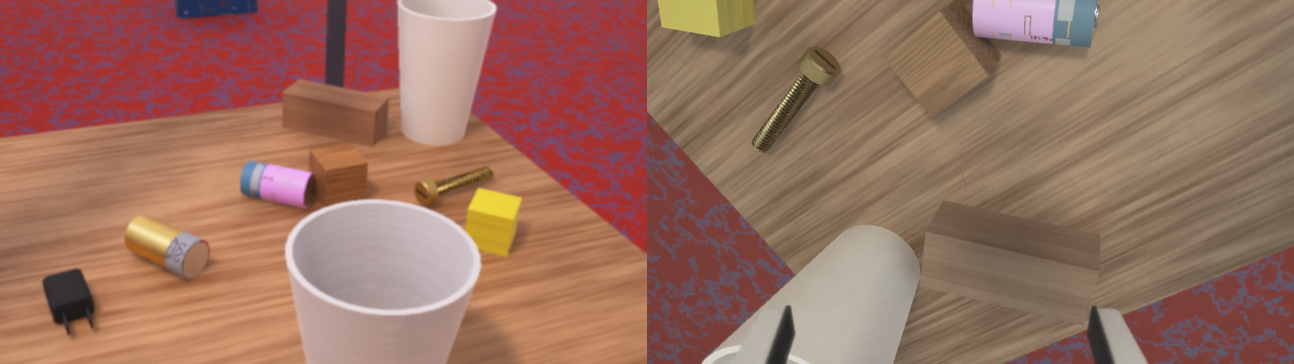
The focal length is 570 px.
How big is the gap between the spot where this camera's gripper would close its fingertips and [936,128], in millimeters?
183

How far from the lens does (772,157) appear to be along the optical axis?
324 millimetres

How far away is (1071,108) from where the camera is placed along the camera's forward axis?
10.77 inches

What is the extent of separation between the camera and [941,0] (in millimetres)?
264

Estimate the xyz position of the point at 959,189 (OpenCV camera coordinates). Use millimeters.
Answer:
(-6, 4, 307)

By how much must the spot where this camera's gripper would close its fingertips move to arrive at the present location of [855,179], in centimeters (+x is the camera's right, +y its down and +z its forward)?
(-5.8, -3.0, 19.8)

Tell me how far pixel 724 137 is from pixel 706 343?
5.793 ft

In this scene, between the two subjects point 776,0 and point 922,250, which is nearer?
point 776,0

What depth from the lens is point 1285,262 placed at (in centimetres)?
128.9

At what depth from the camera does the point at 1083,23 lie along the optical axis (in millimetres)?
230

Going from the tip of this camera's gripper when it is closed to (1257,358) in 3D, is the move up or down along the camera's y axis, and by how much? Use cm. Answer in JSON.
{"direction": "down", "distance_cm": 40.7}

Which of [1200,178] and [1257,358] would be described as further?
[1257,358]

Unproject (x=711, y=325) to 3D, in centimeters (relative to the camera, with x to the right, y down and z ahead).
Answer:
(-81.1, 45.2, 180.4)

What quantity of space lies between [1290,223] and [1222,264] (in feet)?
0.123

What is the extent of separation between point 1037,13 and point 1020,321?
0.600 feet

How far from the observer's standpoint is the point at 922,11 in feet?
0.880

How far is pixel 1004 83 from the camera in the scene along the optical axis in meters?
0.275

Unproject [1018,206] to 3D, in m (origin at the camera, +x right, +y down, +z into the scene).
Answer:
(0.025, 0.013, 0.304)

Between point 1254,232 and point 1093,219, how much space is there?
7.8cm

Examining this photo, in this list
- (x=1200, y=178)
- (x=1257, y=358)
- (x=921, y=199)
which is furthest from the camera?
(x=1257, y=358)

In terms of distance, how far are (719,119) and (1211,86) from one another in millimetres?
256

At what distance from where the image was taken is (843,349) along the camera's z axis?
9.44 inches

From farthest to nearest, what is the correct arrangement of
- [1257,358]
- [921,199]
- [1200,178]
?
1. [1257,358]
2. [921,199]
3. [1200,178]

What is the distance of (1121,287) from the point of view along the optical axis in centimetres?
31.2

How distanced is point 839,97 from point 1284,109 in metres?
0.211

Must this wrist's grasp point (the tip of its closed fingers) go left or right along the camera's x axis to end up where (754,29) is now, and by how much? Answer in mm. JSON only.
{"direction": "left", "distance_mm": 104}

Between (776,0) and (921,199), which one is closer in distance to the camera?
(776,0)
